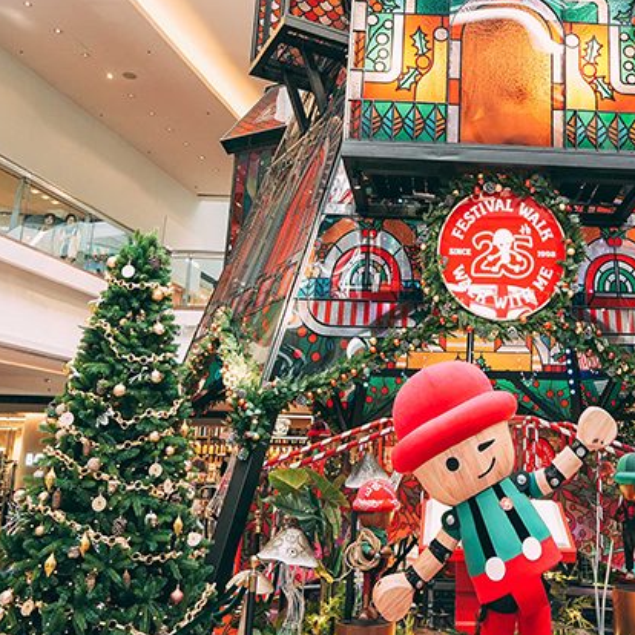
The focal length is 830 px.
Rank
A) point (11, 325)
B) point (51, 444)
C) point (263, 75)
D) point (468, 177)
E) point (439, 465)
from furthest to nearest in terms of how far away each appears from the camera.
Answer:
point (11, 325) → point (263, 75) → point (468, 177) → point (51, 444) → point (439, 465)

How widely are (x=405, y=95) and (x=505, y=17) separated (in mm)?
943

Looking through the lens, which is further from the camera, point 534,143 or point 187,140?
point 187,140

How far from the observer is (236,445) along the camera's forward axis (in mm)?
6278

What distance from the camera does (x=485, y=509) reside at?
4315 millimetres

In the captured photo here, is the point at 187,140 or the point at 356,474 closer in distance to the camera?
the point at 356,474

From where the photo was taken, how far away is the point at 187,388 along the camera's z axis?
685cm

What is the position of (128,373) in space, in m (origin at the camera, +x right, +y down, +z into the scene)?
(-1.07, 0.31, 5.15)

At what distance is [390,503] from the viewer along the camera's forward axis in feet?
21.1

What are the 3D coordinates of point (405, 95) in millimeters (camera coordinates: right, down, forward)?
(632, -1591, 5833)

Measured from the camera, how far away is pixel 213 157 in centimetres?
2091

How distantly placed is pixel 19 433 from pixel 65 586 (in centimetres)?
1678

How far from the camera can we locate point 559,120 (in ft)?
18.7

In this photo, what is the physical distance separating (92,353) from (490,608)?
2.69 meters

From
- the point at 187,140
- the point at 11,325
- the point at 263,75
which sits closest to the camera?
the point at 263,75

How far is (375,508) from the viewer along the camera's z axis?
6479mm

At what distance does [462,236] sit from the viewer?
6071 millimetres

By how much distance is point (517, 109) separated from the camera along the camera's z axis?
578 cm

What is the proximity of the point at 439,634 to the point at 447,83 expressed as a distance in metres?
4.22

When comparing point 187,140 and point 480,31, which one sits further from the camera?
point 187,140

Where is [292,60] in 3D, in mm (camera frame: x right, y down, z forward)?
(-231, -2473, 7950)

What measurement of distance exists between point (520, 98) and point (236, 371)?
2930 millimetres

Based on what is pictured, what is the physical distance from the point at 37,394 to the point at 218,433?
6.18 metres
